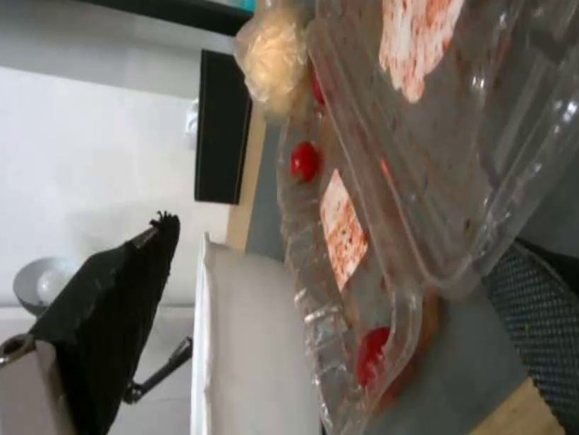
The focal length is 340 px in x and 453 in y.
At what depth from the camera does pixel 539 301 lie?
0.279 feet

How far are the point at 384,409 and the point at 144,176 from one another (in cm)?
80.4

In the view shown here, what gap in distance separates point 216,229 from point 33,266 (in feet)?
1.41

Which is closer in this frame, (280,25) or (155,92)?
(280,25)

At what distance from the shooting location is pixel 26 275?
0.76 m

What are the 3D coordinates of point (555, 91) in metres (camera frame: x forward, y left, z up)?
(0.112, -0.089, 0.031)

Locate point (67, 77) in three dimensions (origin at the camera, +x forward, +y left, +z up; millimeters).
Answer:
(715, 460, 217)

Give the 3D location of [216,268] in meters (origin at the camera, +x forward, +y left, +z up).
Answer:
(0.279, 0.059, -0.031)

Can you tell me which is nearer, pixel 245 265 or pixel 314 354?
pixel 314 354

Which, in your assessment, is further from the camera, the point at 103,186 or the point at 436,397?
the point at 103,186

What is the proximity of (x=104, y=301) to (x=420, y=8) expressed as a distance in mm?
170

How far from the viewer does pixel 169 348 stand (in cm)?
111.9

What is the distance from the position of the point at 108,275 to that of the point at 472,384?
14.0 cm

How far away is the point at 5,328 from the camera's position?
96.5 centimetres

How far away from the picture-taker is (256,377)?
247mm

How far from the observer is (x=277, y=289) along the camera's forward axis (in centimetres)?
29.7

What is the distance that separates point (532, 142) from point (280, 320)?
0.20 metres

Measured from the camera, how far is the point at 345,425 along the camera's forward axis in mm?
180

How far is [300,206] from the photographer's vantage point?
283 millimetres

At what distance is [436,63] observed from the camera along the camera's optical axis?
16.2 cm

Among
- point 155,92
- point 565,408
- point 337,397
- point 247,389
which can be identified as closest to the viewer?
point 565,408

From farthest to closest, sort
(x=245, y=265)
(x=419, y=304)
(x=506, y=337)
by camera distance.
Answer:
(x=245, y=265) > (x=419, y=304) > (x=506, y=337)

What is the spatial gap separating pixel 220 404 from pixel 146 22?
923mm
